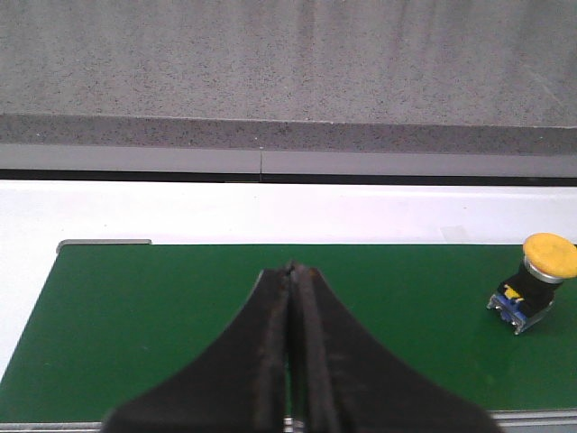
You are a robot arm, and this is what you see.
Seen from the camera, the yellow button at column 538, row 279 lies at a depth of 0.313 meters.
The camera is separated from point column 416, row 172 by 0.568 meters.
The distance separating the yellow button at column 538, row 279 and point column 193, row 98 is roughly 0.397 meters.
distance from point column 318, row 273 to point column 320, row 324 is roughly 0.025 meters
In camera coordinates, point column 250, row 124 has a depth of 0.499 meters.
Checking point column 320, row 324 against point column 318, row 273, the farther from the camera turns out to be point column 318, row 273.
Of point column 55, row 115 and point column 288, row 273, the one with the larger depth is point column 55, row 115.
